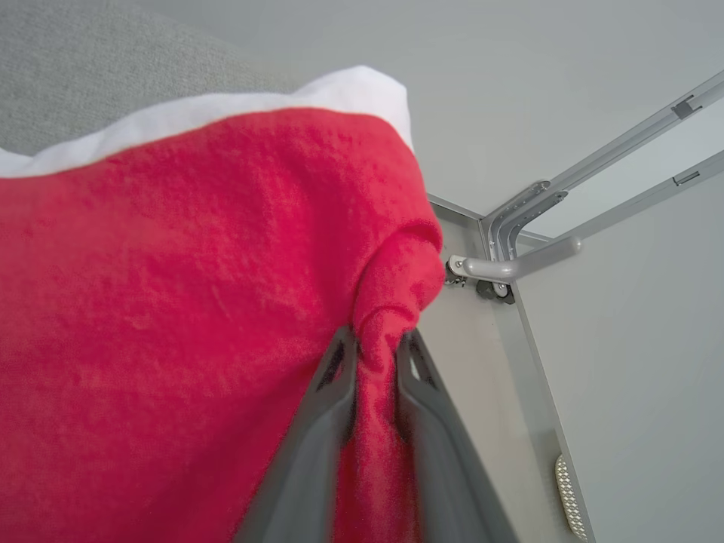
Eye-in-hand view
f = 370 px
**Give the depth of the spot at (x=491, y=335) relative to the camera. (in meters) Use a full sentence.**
Measured from the camera, the spot at (x=491, y=335) is 0.785 meters away.

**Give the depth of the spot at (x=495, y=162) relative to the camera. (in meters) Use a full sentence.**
Measured from the camera, the spot at (x=495, y=162) is 0.666 meters away.

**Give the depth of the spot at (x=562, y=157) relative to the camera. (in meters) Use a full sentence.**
Measured from the camera, the spot at (x=562, y=157) is 0.676 meters away.

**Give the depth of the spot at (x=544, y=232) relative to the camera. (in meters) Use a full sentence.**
Measured from the camera, the spot at (x=544, y=232) is 0.913 meters away.

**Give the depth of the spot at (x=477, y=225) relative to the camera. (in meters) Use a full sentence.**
Measured from the camera, the spot at (x=477, y=225) is 0.887 meters away.

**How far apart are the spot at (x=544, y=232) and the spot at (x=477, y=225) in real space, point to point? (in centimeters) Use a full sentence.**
The distance from the spot at (x=544, y=232) to the spot at (x=477, y=225) is 18.0 centimeters.

